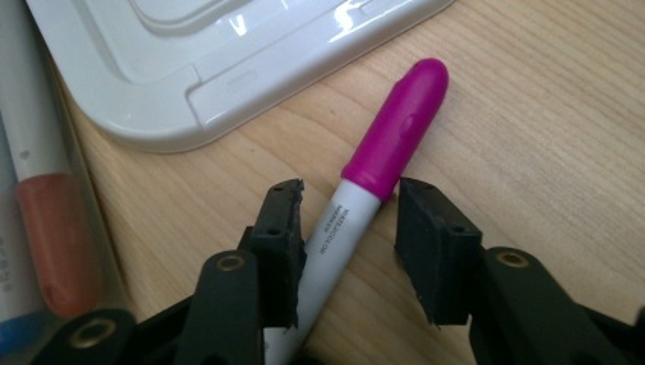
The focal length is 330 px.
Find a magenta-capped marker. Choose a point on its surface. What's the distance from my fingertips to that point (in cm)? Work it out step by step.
Where the fingertips would meet: at (348, 201), depth ≈ 11.2 cm
Magenta-capped marker: at (396, 130), depth ≈ 8.5 cm
Ahead = object depth - fingertip depth = 8.5 - 11.2 = -2.7 cm
Right of the fingertips ≈ 1.0 cm
Down from the fingertips ≈ -2.0 cm
Distance = sqrt(ahead^2 + right^2 + down^2) = sqrt((-2.7)^2 + 1.0^2 + (-2.0)^2) = 3.5 cm
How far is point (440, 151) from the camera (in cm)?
11.3
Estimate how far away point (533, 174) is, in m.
0.11
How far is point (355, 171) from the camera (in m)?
0.09
